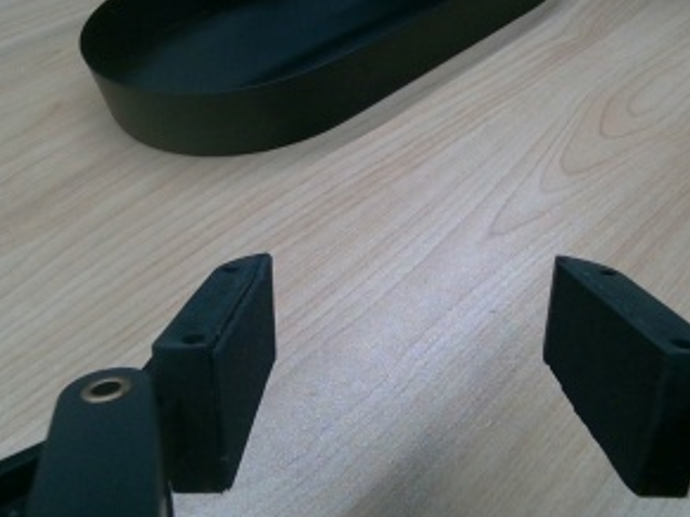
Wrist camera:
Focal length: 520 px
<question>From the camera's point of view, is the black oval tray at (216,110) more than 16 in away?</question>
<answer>No</answer>
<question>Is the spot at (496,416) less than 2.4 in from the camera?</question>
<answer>No</answer>
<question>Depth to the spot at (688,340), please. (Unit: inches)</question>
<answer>Looks like 2.7 in.</answer>
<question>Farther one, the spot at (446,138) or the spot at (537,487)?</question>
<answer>The spot at (446,138) is further away.</answer>
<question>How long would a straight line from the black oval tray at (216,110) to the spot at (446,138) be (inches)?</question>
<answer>About 3.8 in.</answer>
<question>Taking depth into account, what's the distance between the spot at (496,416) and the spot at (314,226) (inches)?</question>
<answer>Close to 3.7 in.</answer>
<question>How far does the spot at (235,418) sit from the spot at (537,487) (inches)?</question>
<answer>Roughly 3.4 in in a straight line.</answer>
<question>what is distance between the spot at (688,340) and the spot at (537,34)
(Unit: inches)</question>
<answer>It's about 9.7 in.</answer>
